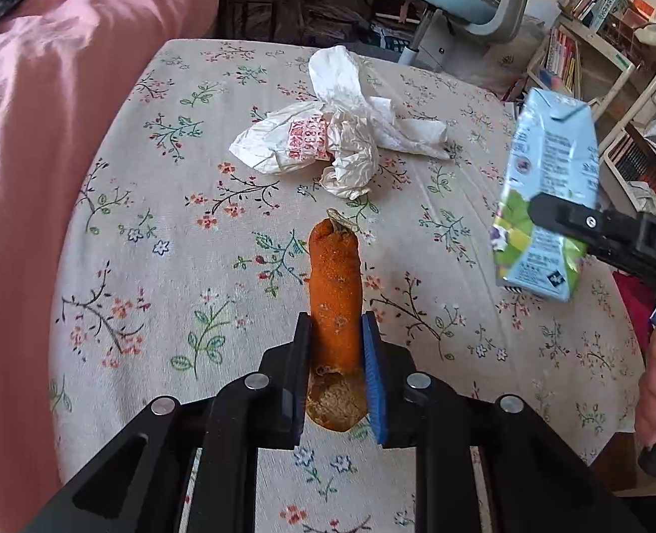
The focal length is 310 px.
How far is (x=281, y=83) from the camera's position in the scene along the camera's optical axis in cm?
25.5

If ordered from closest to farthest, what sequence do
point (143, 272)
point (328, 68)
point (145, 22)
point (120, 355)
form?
point (120, 355) → point (143, 272) → point (328, 68) → point (145, 22)

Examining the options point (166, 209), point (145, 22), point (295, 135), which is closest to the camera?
point (166, 209)

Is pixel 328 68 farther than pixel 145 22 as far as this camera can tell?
No

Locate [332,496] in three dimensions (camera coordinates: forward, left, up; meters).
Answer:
(0.115, -0.002, -0.107)

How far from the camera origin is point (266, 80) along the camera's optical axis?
25.1 centimetres

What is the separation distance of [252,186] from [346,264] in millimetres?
98

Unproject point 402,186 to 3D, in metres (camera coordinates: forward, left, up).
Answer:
(0.228, -0.058, 0.061)

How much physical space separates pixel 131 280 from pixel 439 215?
0.211 metres

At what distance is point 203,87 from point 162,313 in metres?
0.204

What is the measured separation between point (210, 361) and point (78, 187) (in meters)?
0.146

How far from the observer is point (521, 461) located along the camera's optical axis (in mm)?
46

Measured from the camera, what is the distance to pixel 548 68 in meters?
0.643

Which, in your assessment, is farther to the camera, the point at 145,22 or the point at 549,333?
the point at 145,22

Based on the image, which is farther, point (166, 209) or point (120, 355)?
point (166, 209)

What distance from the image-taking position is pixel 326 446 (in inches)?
5.02

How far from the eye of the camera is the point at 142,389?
0.377 feet

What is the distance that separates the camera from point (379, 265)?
0.186 m

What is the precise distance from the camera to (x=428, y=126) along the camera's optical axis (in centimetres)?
25.2

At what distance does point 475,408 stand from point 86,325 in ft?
0.547

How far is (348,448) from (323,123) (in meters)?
0.190

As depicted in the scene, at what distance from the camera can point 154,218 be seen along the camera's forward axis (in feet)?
0.517

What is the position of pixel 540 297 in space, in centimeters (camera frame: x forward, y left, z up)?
(21.4, -17.8, -2.9)
